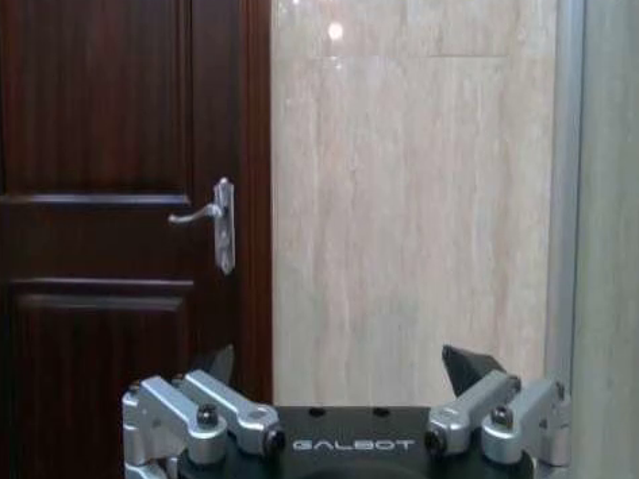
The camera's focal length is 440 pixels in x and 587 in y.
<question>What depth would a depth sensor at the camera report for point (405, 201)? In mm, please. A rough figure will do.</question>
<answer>Roughly 785 mm.</answer>
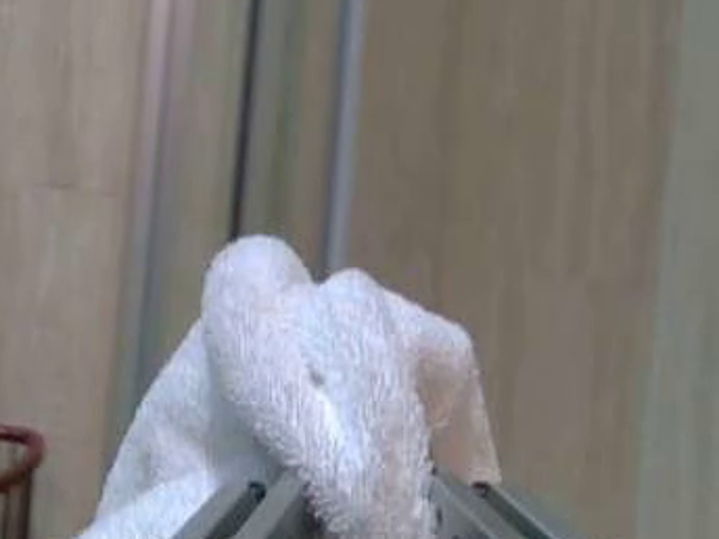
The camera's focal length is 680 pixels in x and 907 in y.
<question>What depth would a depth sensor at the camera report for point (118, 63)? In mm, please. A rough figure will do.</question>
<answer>Roughly 775 mm.</answer>
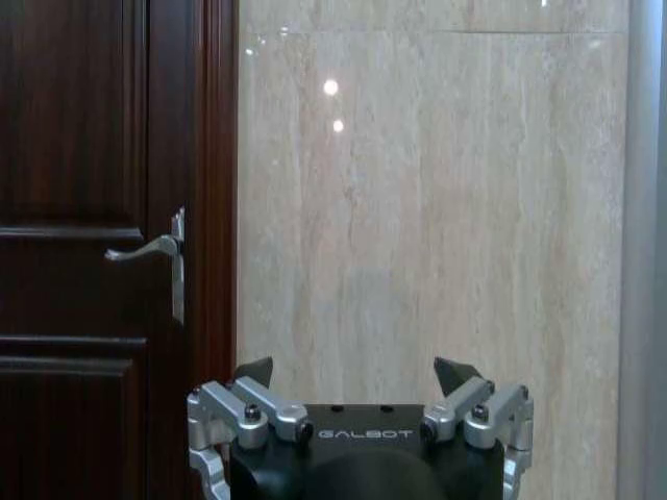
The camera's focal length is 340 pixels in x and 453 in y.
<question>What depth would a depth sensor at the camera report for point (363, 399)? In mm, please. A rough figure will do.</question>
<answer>Roughly 443 mm.</answer>
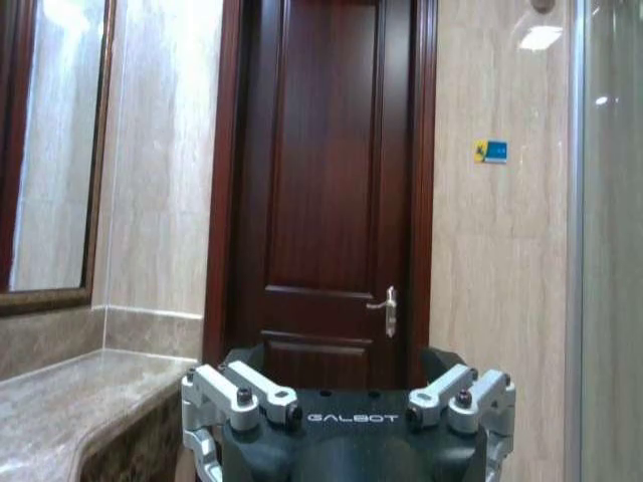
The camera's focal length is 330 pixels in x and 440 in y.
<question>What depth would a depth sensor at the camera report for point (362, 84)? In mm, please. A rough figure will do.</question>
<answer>Roughly 1332 mm.</answer>
